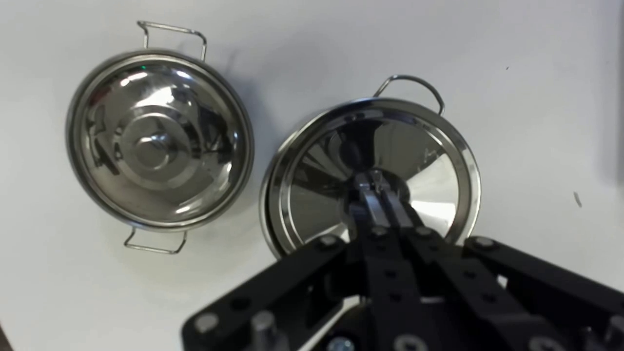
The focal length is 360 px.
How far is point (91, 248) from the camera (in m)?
0.252
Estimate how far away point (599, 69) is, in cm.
22.3
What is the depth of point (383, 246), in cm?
11.9
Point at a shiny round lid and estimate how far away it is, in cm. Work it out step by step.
Location: (161, 139)
Edge pixels: (92, 72), (227, 207)
Span in pixels = sqrt((227 - 92)^2 + (207 - 72)^2) = 191 px
Physical span: about 9.8 cm
Distance from the camera = focal length * physical span / span in pixels = 360 * 9.8 / 191 = 18.5 cm
